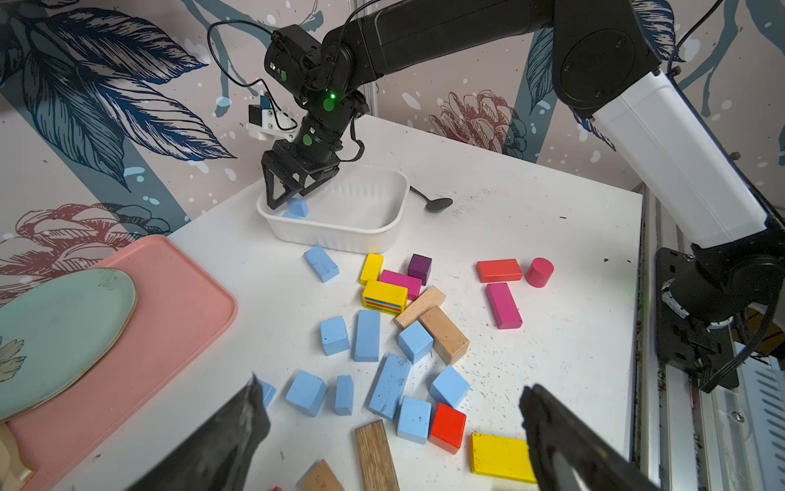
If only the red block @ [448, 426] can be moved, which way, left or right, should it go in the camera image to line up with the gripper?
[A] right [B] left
B
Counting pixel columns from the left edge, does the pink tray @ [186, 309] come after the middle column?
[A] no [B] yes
A
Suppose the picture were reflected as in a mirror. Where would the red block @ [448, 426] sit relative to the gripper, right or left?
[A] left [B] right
A
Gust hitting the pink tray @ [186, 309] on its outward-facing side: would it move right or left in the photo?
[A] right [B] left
A
